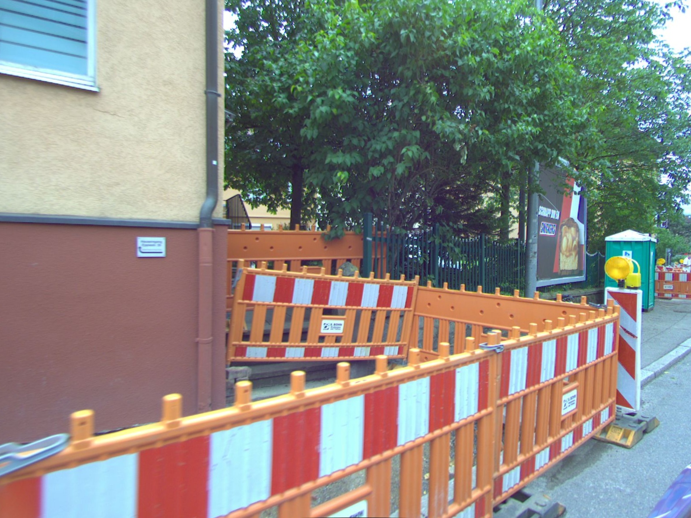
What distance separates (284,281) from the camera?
4.26 m

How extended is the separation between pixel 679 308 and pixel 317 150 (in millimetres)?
12303

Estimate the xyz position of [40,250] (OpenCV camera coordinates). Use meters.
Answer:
(-2.19, -0.06, 3.15)

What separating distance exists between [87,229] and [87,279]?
0.36 metres

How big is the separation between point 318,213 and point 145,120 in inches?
103

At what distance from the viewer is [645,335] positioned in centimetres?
769

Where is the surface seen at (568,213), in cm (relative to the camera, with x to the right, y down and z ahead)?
(549, -106, 1036)

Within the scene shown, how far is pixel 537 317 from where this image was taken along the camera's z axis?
893 cm

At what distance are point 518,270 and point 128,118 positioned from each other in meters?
7.32

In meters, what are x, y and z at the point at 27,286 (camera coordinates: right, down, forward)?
(-2.26, 0.19, 3.11)

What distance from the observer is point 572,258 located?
10569 millimetres

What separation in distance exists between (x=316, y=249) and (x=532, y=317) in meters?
4.97

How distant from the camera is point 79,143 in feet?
10.9

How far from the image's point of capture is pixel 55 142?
325cm

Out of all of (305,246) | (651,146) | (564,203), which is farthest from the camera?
(651,146)

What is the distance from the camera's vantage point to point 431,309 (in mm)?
4988

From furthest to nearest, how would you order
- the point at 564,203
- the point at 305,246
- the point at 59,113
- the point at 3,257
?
1. the point at 564,203
2. the point at 305,246
3. the point at 59,113
4. the point at 3,257

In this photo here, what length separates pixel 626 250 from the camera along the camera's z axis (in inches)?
466

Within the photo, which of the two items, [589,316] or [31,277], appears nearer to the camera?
[31,277]

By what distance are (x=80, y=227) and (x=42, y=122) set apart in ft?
2.60

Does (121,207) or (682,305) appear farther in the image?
(682,305)

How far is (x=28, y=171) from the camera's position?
317 cm
